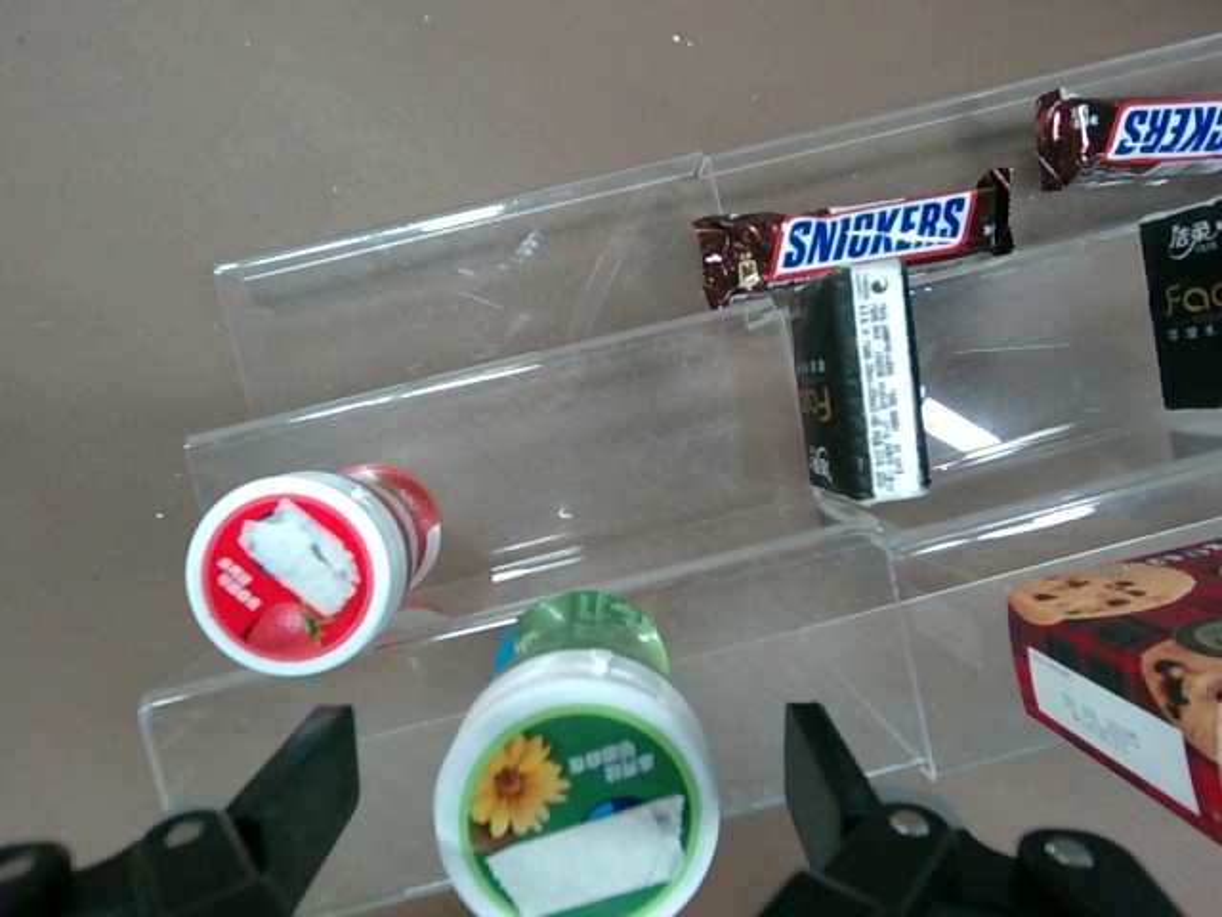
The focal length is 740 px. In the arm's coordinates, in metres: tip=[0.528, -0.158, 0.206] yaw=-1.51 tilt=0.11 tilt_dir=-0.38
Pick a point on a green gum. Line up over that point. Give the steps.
Green gum: pixel (579, 786)
Spot straight below the gripper: (573, 712)
Offset right in the picture ≈ 0.002 m
Offset up in the picture ≈ -0.007 m
Picture right, in the arm's axes = (cos(yaw), sin(yaw)) = (cos(-1.51), sin(-1.51)) = (0.061, -0.998)
Picture up, in the arm's axes = (-sin(yaw), cos(yaw)) = (0.998, 0.061)
Move = offset right · picture right + offset up · picture up = 0.002 · (0.061, -0.998) + (-0.007) · (0.998, 0.061) = (-0.007, -0.002) m
Goal = tip + move = (0.528, -0.158) + (-0.007, -0.002) = (0.521, -0.160) m
Length of the move = √((-0.007)² + (-0.002)²) = 0.007 m
Lined up to begin with (within 0.02 m)? 0.007 < 0.02, so yes
